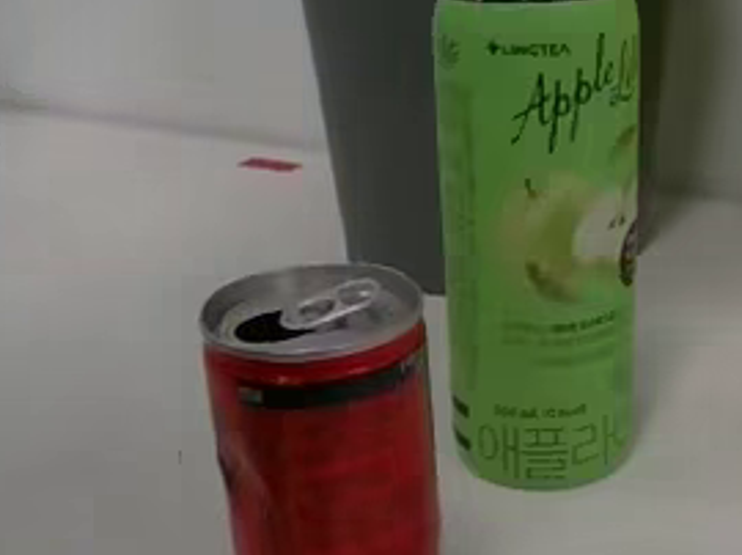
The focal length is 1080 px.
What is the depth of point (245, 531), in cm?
25.7
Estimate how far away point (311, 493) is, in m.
0.243
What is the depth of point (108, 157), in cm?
76.2
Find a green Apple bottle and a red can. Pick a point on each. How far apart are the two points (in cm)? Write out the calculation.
Green Apple bottle: at (537, 196), depth ≈ 32.0 cm
Red can: at (325, 487), depth ≈ 24.3 cm
Gap in the image plane ≈ 8.8 cm
Depth gap = 32.0 - 24.3 = 7.7 cm
Total distance = √(gap in the image plane² + depth gap²) = √(8.8² + 7.7²) = 11.7 cm
